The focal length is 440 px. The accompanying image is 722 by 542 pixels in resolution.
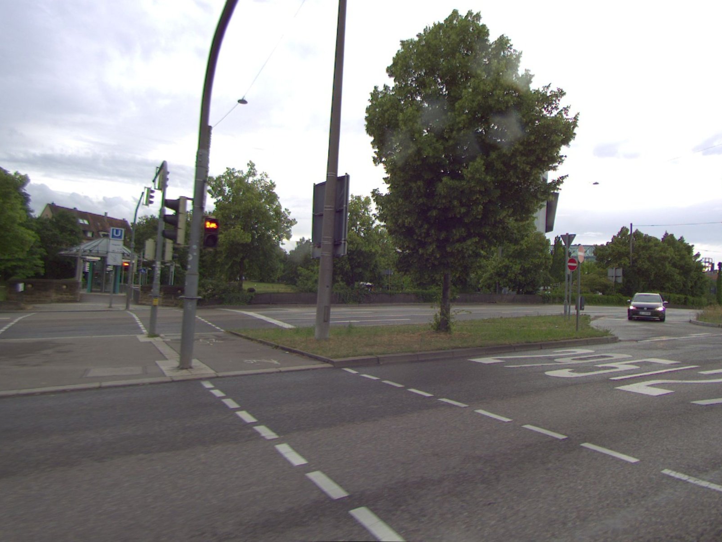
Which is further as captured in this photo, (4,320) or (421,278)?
(4,320)

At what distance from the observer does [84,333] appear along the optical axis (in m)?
14.3

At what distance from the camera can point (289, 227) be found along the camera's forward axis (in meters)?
32.3

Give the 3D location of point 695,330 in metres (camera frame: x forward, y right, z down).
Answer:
(16.50, 12.48, 2.14)

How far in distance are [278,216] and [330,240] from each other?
2044cm

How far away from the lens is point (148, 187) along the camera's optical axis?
2256cm

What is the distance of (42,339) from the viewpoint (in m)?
12.6

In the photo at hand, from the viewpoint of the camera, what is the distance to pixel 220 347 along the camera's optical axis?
37.1 ft

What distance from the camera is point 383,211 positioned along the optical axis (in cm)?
1397

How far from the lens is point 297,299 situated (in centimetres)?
3218

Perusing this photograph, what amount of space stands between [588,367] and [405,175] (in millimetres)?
6548

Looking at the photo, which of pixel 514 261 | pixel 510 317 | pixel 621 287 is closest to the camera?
pixel 510 317

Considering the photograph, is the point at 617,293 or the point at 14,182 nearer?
the point at 14,182

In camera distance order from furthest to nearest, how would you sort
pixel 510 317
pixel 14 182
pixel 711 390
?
1. pixel 14 182
2. pixel 510 317
3. pixel 711 390

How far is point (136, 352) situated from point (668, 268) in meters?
78.9

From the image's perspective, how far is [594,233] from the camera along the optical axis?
586 inches

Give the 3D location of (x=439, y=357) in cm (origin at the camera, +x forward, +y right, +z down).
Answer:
(993, 176, 185)

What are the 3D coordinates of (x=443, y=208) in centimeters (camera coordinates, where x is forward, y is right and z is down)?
(1251, 232, -169)

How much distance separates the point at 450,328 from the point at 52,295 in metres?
26.7

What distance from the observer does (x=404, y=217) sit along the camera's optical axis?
41.0 ft

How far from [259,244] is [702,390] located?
1078 inches

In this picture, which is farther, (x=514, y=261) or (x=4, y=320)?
(x=514, y=261)

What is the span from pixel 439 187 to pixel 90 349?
9.28m
